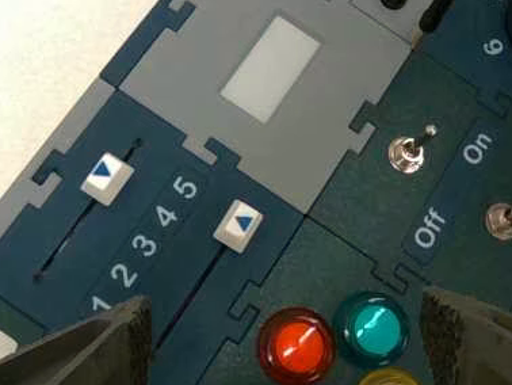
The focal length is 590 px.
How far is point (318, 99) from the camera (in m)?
0.27
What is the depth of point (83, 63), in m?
0.35
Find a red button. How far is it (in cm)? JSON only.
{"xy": [294, 342], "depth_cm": 23.7}
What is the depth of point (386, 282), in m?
0.26
